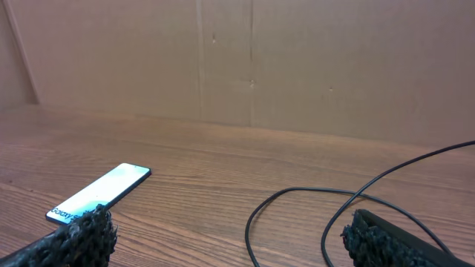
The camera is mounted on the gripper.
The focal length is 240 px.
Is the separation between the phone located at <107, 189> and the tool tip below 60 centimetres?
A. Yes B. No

A.

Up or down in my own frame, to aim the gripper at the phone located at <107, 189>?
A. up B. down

B.

